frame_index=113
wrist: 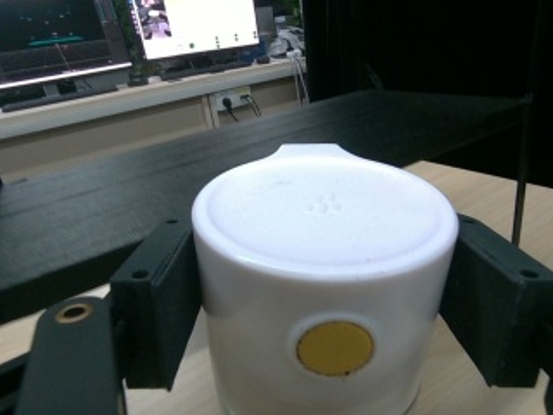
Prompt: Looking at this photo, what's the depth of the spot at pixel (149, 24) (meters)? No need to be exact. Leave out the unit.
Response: 1.7

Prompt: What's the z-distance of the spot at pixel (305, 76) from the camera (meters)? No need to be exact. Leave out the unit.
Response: 1.5

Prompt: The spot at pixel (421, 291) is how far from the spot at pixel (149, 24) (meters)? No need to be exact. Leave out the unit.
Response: 1.9

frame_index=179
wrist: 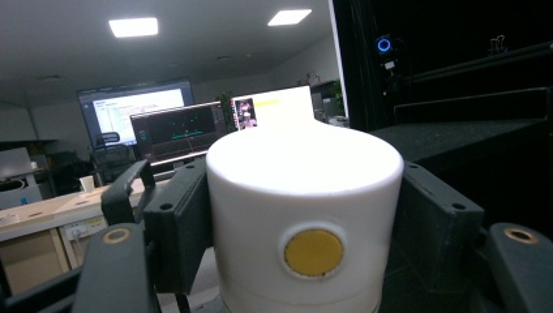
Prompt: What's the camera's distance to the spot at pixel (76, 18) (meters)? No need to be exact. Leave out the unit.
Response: 3.2

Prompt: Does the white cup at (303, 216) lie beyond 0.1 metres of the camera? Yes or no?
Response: No

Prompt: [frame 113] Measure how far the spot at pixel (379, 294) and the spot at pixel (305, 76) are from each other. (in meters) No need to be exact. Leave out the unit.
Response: 1.6

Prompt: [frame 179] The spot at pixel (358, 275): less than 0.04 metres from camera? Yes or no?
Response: No

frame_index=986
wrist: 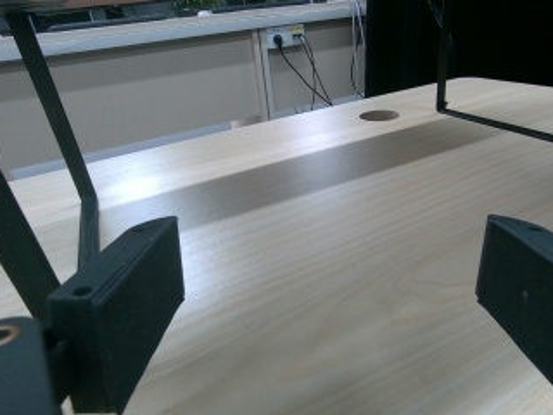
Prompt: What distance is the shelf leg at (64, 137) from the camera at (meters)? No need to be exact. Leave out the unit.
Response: 0.4

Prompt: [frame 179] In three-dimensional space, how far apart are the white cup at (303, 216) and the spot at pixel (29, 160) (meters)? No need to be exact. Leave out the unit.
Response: 5.0

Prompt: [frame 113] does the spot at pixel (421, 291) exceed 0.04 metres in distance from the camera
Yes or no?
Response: Yes

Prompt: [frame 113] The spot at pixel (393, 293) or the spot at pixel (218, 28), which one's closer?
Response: spot at pixel (393, 293)

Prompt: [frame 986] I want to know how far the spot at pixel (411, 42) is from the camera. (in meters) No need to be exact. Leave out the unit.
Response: 1.2

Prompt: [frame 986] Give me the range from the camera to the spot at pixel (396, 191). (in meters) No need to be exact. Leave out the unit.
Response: 0.3

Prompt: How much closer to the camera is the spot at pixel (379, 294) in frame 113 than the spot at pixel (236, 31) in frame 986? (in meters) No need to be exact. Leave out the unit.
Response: 1.2

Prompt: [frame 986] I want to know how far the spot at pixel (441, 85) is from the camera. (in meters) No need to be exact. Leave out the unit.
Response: 0.5

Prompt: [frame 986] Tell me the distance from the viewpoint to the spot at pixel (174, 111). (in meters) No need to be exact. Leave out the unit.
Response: 1.3

